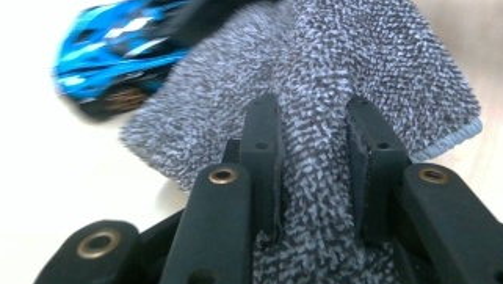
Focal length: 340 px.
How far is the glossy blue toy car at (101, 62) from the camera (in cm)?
18.4
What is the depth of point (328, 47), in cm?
9.1
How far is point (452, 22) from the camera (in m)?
0.26
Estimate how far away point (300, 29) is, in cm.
9.5
